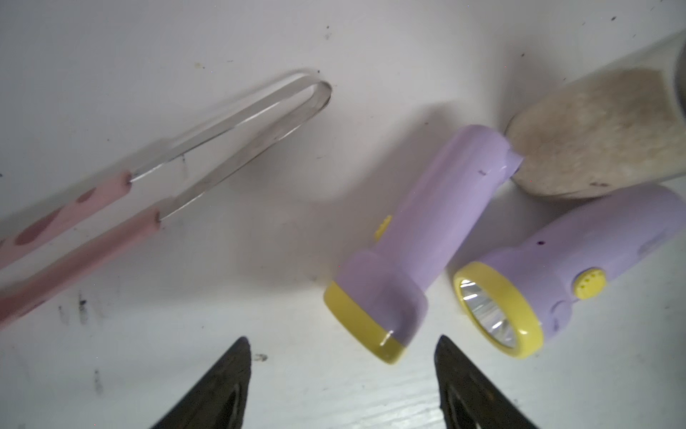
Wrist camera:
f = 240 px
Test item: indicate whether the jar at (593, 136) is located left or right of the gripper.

Right

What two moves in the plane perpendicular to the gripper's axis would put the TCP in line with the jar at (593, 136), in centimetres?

11.4 cm to the right; 6.7 cm up

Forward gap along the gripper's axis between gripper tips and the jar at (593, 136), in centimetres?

4.9 cm

